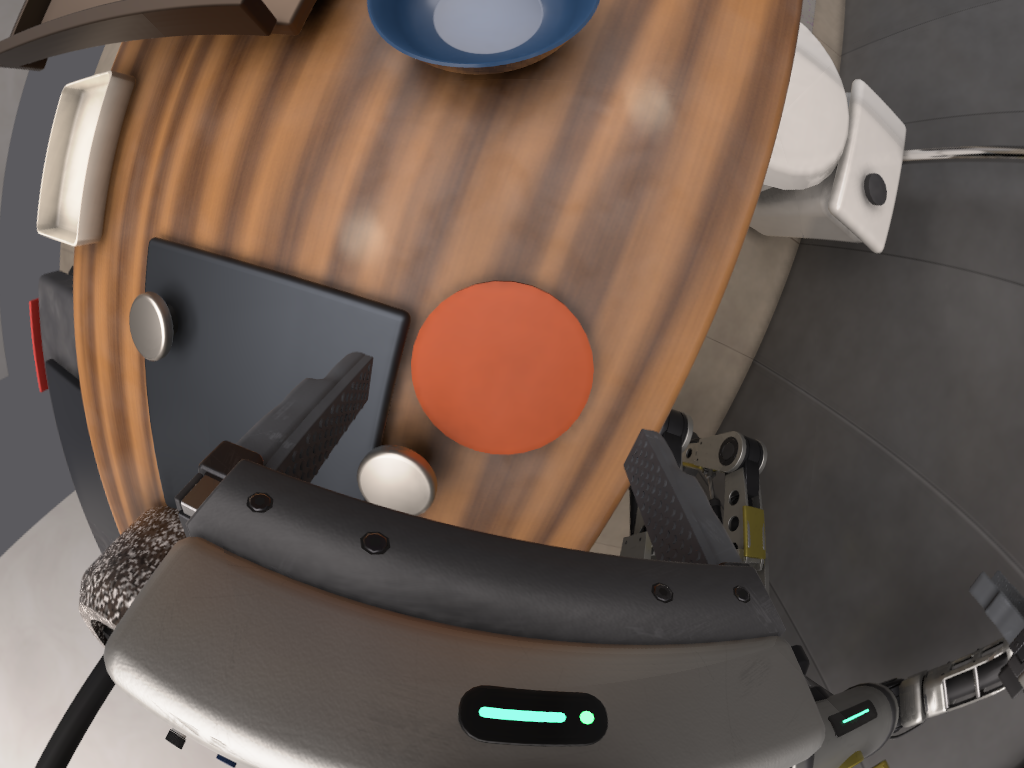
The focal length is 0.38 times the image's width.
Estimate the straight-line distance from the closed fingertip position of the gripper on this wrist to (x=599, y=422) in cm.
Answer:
11.3

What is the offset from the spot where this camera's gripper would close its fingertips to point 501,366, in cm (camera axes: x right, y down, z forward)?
(-0.4, -2.2, 7.3)

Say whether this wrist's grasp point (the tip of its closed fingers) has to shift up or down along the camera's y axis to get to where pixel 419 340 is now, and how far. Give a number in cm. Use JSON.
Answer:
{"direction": "up", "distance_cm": 3.8}

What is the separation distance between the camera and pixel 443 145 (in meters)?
0.190

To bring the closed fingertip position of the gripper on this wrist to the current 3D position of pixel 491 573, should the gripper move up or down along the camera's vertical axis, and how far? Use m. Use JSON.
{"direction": "down", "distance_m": 0.017}

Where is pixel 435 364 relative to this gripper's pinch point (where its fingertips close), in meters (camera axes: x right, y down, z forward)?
(-0.043, -0.024, 0.074)

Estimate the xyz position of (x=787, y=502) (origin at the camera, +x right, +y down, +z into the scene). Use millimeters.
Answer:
(736, 317, 822)

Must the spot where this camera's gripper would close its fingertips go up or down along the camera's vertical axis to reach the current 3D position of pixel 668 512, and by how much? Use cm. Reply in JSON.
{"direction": "down", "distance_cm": 3.0}

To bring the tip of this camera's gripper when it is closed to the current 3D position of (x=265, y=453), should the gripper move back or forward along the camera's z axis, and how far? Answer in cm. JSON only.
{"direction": "back", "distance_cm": 7.5}

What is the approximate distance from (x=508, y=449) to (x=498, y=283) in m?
0.104

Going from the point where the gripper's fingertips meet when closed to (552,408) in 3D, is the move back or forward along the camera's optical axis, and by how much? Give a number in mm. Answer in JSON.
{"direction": "forward", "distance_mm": 82}

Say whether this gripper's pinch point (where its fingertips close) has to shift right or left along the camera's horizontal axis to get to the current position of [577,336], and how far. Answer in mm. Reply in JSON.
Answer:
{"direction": "right", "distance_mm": 40}

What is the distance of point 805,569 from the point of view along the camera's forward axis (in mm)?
672

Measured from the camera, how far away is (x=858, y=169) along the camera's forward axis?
0.483 m

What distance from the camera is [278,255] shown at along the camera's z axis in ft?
0.696

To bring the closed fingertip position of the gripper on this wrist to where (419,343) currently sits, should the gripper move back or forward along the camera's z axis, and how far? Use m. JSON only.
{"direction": "forward", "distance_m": 0.070}

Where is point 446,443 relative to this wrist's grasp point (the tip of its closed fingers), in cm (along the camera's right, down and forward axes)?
(-4.2, 2.8, 10.4)

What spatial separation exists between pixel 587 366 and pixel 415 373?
0.103 metres

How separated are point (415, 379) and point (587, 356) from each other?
10.4 cm

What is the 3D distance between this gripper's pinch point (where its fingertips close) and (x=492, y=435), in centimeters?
9.2
